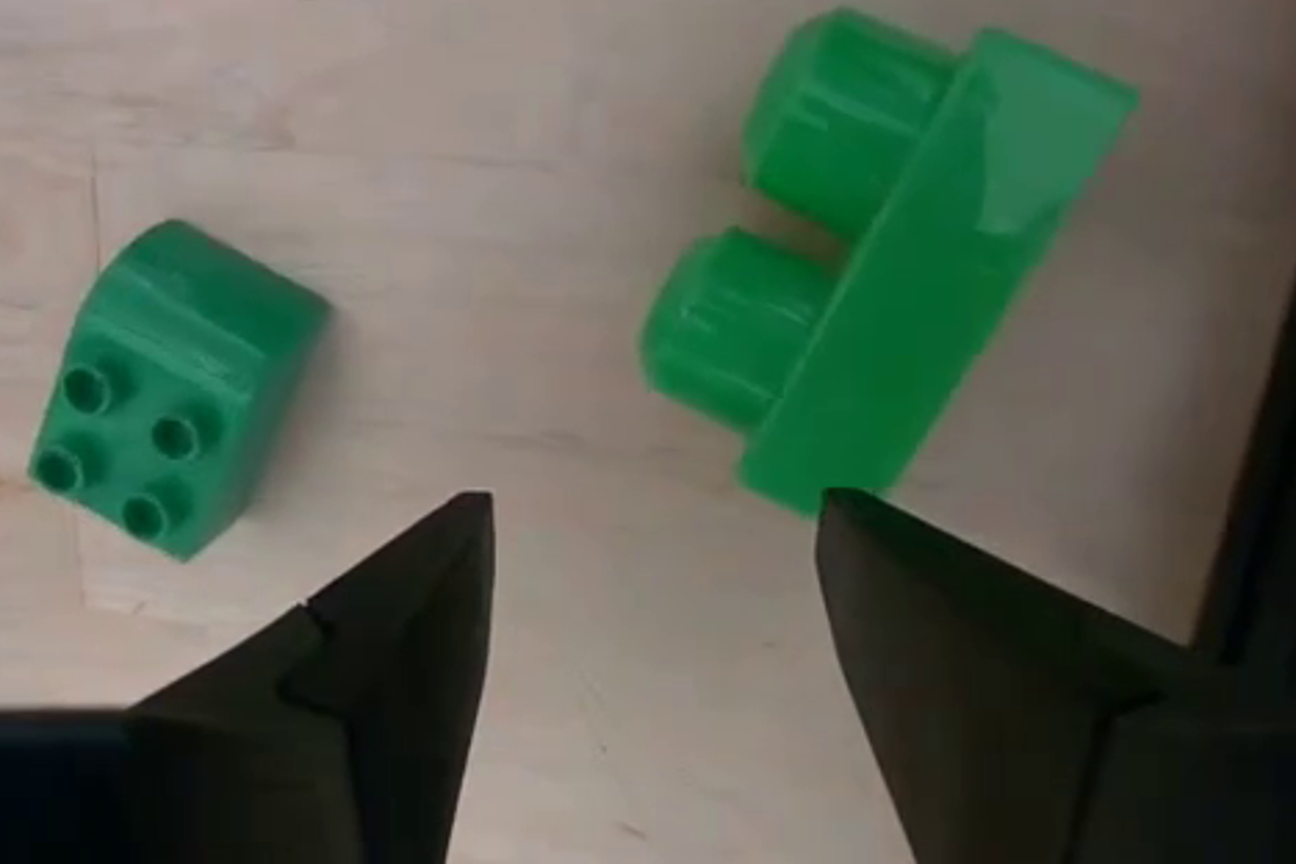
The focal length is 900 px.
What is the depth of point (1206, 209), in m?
0.135
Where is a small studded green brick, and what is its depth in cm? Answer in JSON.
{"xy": [175, 386], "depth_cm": 14.9}
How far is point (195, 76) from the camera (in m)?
0.149
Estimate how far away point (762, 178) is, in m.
0.126
